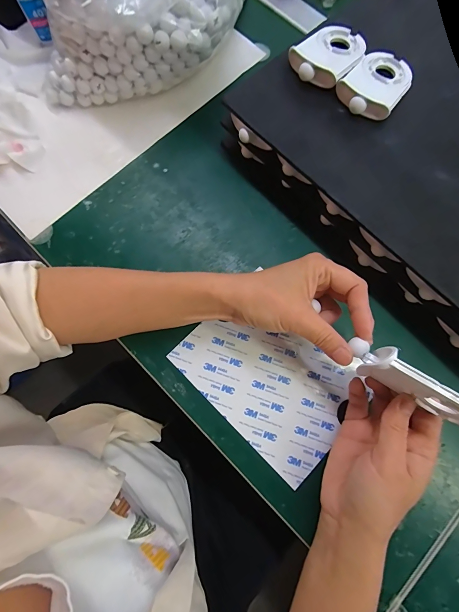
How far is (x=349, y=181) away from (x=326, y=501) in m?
0.284

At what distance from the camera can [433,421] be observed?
0.801 feet

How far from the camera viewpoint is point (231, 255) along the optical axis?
34.0cm

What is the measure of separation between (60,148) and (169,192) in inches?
5.82

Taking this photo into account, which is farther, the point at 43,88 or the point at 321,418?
the point at 43,88

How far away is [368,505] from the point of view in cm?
21.7

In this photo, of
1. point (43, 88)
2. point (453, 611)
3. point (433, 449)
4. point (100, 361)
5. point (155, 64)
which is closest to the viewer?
point (433, 449)

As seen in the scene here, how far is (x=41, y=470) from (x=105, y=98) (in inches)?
15.76

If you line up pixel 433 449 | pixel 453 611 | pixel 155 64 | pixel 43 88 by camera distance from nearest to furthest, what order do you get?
1. pixel 433 449
2. pixel 453 611
3. pixel 155 64
4. pixel 43 88

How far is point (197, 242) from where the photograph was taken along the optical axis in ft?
1.122

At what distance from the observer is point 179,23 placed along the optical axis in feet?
1.006

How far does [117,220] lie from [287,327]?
231 mm

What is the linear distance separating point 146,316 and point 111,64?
0.936 ft

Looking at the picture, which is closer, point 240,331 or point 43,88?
point 240,331

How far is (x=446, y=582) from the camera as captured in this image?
26.9 centimetres

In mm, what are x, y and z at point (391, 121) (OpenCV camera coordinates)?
(165, -187, 311)

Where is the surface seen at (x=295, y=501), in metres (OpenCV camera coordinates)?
(0.060, 0.178, 0.278)

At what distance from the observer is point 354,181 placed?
0.959ft

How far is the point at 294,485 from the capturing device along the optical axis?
0.928 ft

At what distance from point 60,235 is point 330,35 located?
0.364 metres

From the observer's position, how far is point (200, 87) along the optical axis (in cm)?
39.2

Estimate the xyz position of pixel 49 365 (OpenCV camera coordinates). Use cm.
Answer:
(-30.2, 10.1, 51.5)

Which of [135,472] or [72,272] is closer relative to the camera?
[72,272]
